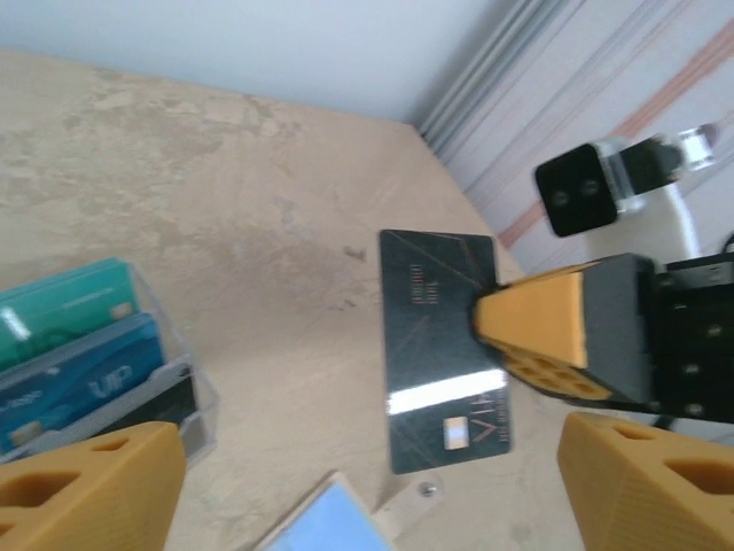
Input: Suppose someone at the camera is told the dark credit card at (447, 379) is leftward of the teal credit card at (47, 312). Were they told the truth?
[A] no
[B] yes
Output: [A]
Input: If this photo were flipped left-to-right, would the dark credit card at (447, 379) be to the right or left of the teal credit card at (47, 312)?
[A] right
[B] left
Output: [B]
